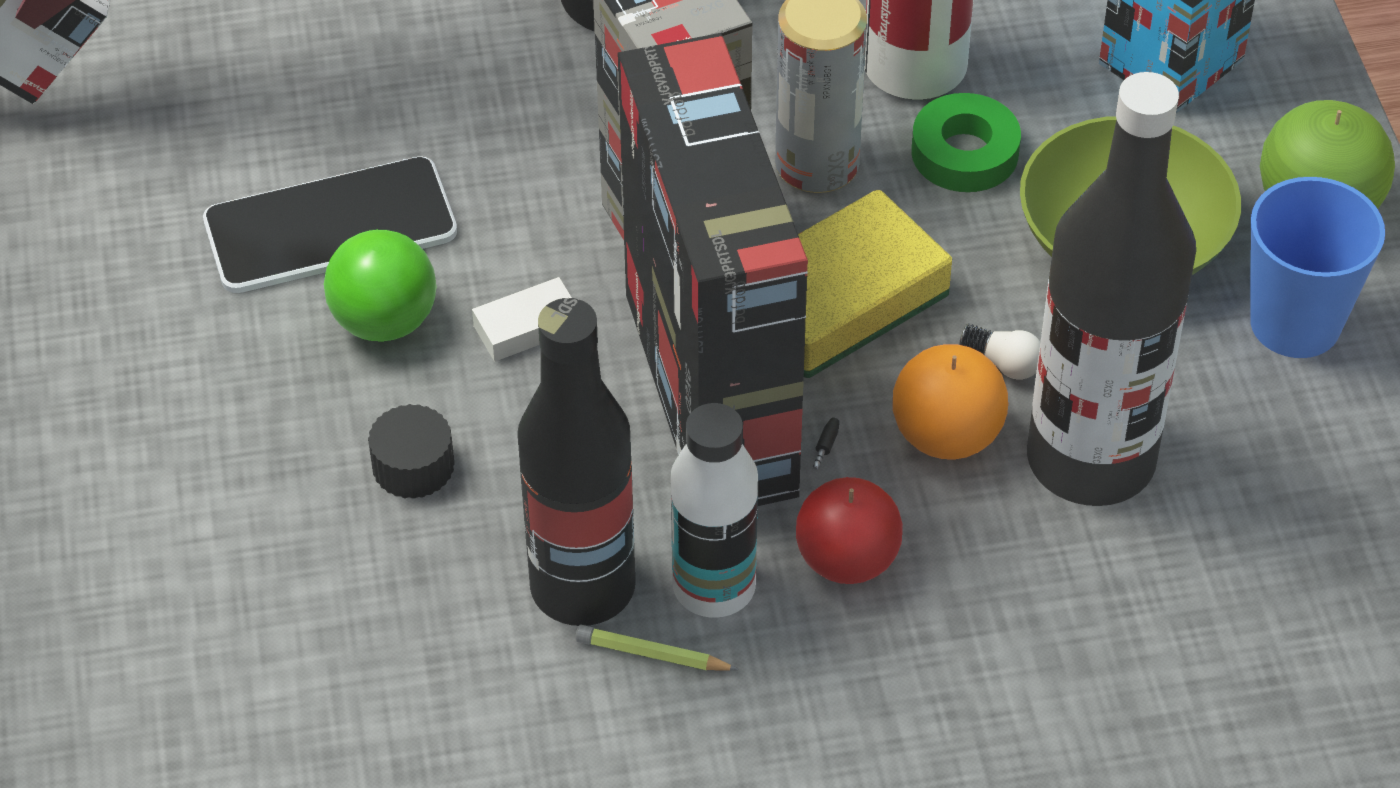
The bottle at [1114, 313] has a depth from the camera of 1.64 m.
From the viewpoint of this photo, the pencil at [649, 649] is 1.70 m away.
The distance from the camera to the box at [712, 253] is 1.61 m.
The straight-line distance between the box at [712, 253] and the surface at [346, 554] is 0.30 m.
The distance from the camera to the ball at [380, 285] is 1.80 m.
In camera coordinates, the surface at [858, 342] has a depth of 1.84 m.
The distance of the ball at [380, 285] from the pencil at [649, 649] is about 0.28 m.
